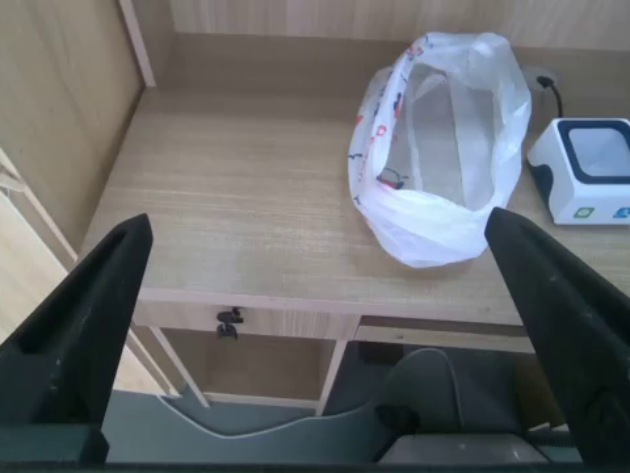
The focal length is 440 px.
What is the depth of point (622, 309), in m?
0.088
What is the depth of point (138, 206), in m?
0.521
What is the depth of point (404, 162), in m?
0.560
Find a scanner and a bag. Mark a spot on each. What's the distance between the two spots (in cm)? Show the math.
Scanner: pixel (595, 166), depth ~ 48.0 cm
Bag: pixel (433, 138), depth ~ 58.0 cm
Offset in the image plane ~ 15.4 cm
Depth offset = 58.0 - 48.0 = 10.0 cm
Total distance = sqrt(offset in the image plane**2 + depth offset**2) = sqrt(15.4**2 + 10.0**2) = 18.4 cm
